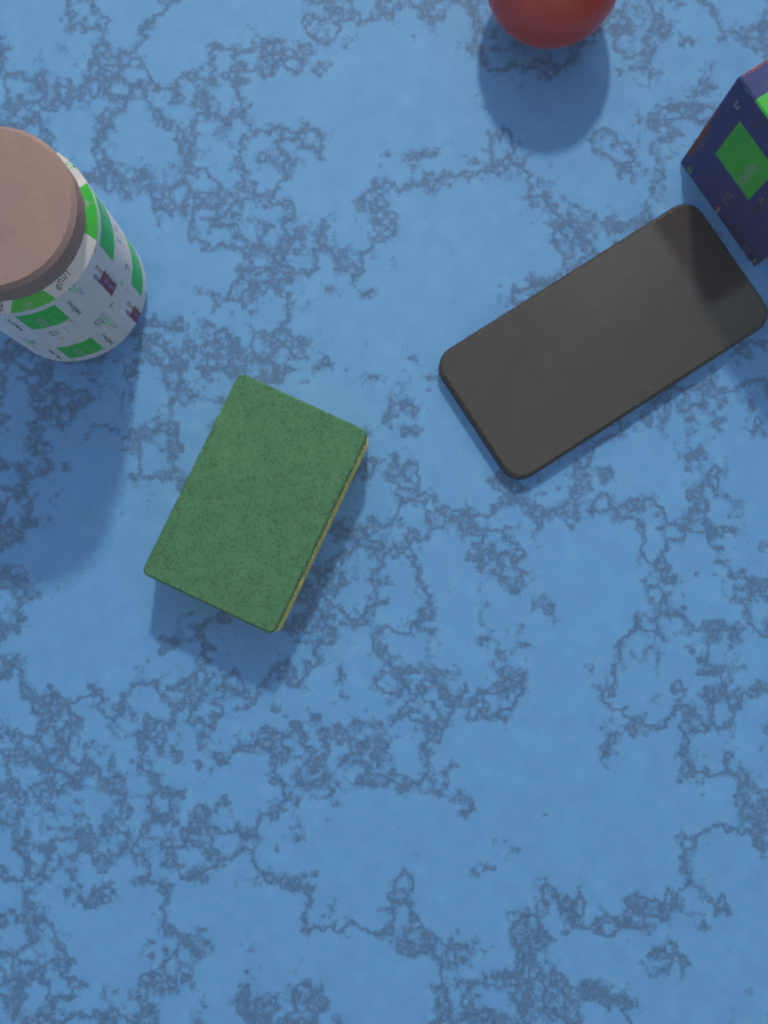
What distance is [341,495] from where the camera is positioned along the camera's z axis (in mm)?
458

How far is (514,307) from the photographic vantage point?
1.569ft

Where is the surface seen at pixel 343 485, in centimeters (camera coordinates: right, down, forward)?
(-2.0, -1.3, 44.9)

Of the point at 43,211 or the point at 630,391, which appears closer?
the point at 43,211

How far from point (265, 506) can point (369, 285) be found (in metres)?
0.132

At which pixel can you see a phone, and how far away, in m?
(602, 341), 0.475 m

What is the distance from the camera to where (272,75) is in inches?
19.56

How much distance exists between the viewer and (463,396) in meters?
0.472

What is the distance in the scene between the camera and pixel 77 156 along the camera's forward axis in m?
0.493

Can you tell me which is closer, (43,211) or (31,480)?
(43,211)

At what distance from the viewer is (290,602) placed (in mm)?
451

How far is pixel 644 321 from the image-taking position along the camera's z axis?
476mm

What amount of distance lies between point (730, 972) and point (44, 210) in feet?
1.546

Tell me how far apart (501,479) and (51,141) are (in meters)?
0.298

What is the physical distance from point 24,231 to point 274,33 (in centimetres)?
20.6

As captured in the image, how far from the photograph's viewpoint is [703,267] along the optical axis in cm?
47.9

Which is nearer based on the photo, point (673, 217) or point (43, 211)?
point (43, 211)

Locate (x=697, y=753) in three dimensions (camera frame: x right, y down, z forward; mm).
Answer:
(157, 121, 464)
